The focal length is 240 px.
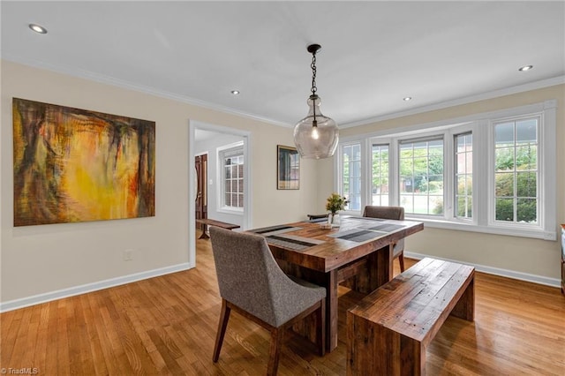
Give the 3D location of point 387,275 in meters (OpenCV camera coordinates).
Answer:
(1.05, 0.87, 2.40)

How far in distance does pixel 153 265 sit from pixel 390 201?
379 cm

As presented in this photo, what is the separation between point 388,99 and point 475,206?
1.90 m

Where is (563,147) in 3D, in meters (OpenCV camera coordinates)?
(3.14, -0.45, 2.70)

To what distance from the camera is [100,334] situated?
1.91m

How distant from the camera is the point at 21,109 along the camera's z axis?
2.26 meters

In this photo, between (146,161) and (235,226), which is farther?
(235,226)

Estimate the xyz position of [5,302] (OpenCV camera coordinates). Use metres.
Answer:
(-2.56, 1.06, 2.24)

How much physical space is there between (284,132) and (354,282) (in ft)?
9.81

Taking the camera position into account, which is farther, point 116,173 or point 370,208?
point 370,208

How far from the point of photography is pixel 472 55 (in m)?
2.26

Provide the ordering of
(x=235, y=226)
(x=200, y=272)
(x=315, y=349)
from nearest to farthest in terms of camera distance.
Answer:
1. (x=315, y=349)
2. (x=200, y=272)
3. (x=235, y=226)

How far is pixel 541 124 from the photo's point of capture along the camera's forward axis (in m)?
2.88

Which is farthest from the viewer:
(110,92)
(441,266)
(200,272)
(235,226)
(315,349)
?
(235,226)

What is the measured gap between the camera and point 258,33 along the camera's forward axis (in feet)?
6.37

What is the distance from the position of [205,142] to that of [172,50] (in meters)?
4.35

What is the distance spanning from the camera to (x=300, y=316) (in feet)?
5.05

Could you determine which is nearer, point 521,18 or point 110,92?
point 521,18

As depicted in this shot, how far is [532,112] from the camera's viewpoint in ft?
9.48

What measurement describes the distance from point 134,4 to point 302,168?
3736mm

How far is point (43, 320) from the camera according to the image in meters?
2.09

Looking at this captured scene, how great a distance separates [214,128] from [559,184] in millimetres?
4325

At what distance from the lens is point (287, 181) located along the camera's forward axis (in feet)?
15.4
